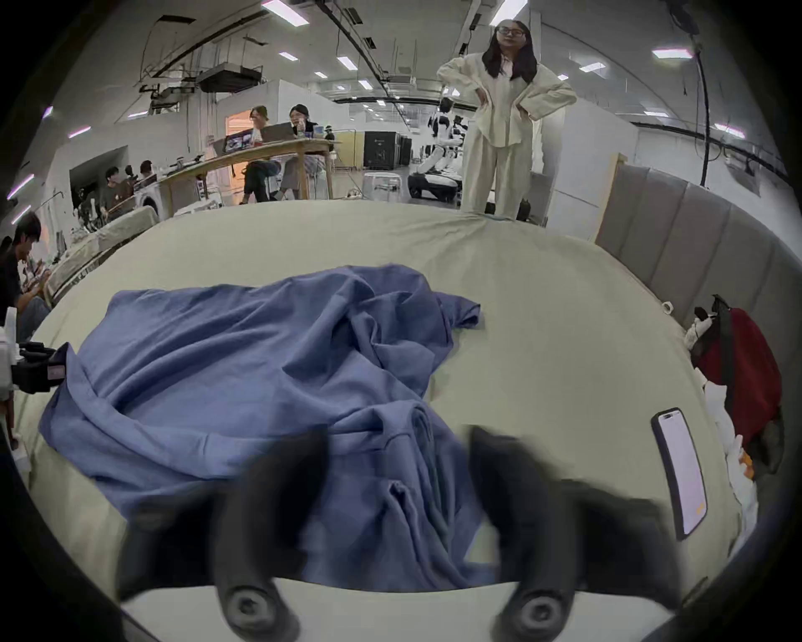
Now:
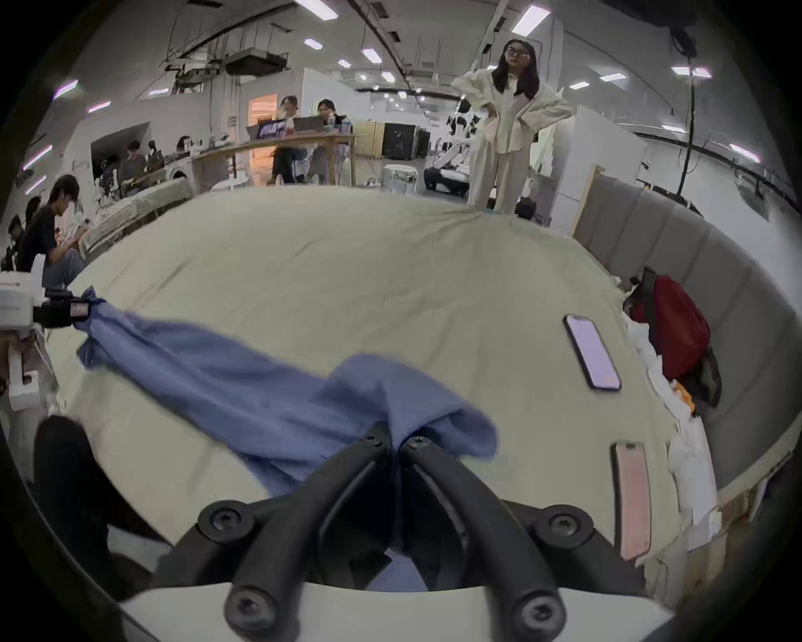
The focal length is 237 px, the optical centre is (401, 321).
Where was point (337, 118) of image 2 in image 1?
[308, 124]
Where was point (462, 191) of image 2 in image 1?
[449, 197]
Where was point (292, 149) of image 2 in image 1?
[264, 163]
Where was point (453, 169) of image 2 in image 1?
[437, 174]
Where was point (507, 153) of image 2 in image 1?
[506, 146]
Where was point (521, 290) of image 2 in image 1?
[595, 379]
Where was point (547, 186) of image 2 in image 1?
[539, 184]
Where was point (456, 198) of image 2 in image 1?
[445, 204]
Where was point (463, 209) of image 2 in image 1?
[460, 218]
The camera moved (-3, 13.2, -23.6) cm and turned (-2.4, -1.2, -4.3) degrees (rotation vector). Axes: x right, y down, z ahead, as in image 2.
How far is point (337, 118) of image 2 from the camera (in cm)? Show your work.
Match in image 1: (308, 124)
Lens distortion: too large to triangulate
Estimated depth ≈ 162.1 cm
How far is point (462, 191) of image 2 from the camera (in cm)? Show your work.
Match in image 1: (449, 197)
Lens distortion: too large to triangulate
Estimated depth ≈ 311.8 cm
